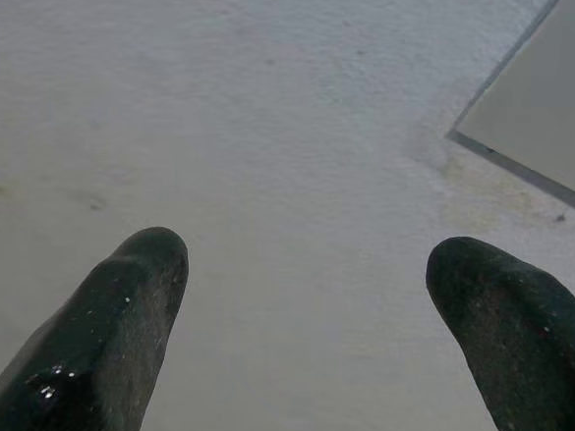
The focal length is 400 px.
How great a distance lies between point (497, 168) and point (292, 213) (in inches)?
5.19

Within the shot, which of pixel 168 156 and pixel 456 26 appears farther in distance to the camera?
pixel 168 156

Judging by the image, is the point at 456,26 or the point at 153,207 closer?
the point at 456,26

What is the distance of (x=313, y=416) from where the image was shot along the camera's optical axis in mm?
398

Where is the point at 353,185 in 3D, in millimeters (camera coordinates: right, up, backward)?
(43, 20, -261)

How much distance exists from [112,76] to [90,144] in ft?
0.18

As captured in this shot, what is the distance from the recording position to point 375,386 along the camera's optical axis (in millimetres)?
360

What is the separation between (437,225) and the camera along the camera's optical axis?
267mm

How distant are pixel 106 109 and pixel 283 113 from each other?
0.12 m

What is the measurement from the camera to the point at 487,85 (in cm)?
21.8

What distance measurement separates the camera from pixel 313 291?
1.029 ft

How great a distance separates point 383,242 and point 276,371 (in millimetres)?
173

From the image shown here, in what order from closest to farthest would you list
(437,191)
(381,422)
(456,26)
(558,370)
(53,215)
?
(558,370) < (456,26) < (437,191) < (53,215) < (381,422)

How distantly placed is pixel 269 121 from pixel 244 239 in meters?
0.09

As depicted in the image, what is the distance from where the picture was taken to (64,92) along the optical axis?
258mm

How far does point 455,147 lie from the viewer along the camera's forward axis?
23.8 centimetres

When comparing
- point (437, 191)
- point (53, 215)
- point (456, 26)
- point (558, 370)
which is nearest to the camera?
point (558, 370)

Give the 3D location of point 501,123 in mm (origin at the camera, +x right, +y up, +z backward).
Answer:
(121, 52, -226)

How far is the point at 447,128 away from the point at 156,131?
0.597 feet

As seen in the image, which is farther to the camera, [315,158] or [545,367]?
[315,158]

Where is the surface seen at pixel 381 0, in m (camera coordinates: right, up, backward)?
(0.049, 0.111, -0.206)

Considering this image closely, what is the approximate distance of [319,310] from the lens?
0.32 meters

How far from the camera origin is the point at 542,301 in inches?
2.71
